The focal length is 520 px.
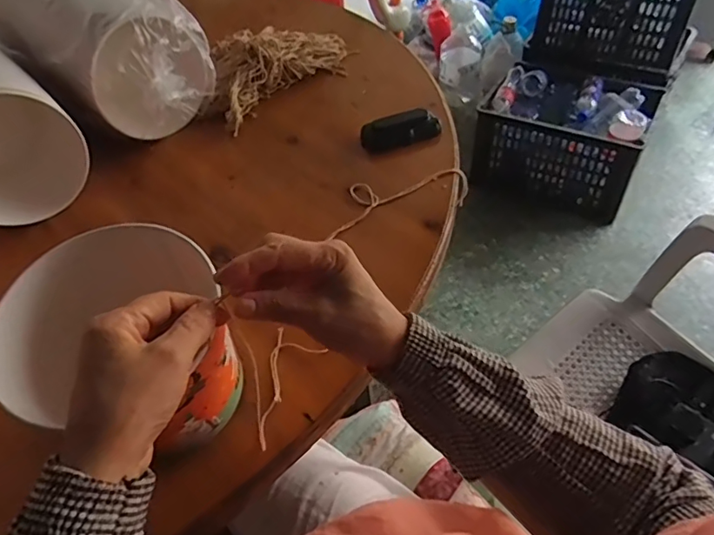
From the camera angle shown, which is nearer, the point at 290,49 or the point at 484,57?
the point at 290,49

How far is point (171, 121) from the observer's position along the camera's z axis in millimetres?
731

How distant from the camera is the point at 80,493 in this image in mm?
230

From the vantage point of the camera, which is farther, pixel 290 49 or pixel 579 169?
pixel 579 169

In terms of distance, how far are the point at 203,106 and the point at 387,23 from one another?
1164 millimetres

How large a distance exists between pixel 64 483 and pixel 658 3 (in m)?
1.872

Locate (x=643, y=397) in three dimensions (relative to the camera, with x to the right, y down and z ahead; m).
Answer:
(0.446, 0.203, 0.807)

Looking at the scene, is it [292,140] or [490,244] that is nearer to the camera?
[292,140]

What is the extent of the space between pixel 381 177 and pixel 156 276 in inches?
13.23

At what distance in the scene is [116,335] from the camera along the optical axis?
27.5cm

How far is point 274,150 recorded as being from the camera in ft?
2.375

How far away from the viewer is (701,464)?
74.4 centimetres

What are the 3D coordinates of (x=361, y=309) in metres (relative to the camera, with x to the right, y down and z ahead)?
(0.003, 0.027, 0.333)

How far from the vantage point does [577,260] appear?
60.06 inches

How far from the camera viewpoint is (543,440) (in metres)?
0.352

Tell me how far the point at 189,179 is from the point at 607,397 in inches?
28.79

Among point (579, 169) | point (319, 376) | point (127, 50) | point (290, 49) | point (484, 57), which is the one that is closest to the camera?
point (319, 376)

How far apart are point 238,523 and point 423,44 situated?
2.212 metres

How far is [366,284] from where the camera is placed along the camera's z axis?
342 mm

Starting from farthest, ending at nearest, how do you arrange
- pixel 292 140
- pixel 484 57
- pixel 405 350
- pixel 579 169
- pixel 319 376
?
pixel 484 57, pixel 579 169, pixel 292 140, pixel 319 376, pixel 405 350

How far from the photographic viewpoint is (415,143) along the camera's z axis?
2.351 feet

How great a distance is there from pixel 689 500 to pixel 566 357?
0.572 metres

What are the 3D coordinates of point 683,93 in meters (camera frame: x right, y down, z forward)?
(1.282, -0.680, 2.083)
